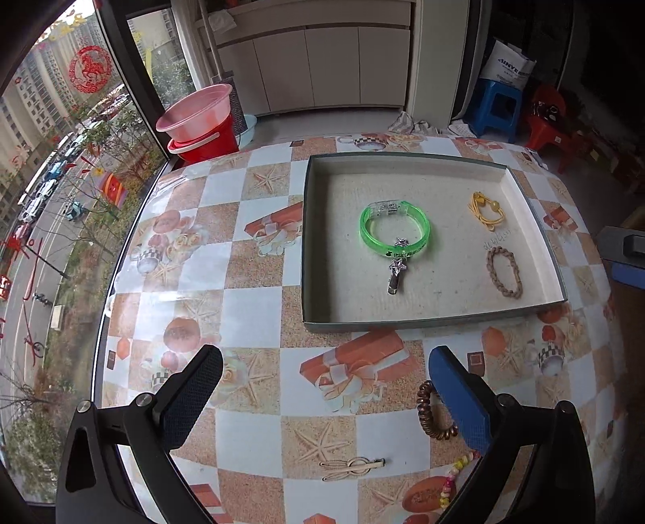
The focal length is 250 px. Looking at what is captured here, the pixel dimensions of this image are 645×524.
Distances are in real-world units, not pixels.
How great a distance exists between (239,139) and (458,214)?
134.1 centimetres

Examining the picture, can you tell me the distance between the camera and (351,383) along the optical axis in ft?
0.674

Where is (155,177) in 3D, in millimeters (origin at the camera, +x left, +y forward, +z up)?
(876, 997, 506)

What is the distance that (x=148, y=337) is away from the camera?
0.237m

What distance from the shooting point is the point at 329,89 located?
121.3cm

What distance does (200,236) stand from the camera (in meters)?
0.293

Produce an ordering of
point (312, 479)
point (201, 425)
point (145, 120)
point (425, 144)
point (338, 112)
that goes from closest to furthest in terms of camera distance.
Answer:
1. point (312, 479)
2. point (201, 425)
3. point (425, 144)
4. point (145, 120)
5. point (338, 112)

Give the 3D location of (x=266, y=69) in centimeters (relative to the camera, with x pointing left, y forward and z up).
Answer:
(34.4, 105.6, 121.2)

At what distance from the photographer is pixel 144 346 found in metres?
0.232

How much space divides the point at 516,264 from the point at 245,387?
0.321 meters

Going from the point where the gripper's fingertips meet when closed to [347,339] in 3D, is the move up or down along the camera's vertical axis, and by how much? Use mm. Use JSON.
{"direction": "down", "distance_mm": 24}

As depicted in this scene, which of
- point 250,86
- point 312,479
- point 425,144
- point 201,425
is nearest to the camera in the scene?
point 312,479

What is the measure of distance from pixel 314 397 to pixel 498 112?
190.0 centimetres

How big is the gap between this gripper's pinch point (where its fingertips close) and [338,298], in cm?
11.0

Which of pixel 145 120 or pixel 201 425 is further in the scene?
pixel 145 120

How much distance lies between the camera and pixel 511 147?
0.340m

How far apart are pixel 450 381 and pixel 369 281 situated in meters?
0.163

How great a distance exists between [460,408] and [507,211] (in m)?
0.315

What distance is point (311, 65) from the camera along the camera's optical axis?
1.055m

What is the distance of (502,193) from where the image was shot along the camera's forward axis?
0.944 ft

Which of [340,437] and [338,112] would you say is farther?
[338,112]

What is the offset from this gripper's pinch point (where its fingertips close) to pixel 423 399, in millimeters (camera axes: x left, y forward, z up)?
(-80, 42, -65)

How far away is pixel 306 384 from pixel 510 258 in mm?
264

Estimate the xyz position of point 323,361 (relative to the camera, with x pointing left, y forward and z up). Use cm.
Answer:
(0.2, 21.6, -7.7)

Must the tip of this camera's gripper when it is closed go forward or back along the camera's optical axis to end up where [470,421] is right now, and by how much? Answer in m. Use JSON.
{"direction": "back", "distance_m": 0.066}

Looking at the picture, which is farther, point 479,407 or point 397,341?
point 397,341

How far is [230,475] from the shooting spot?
16.8cm
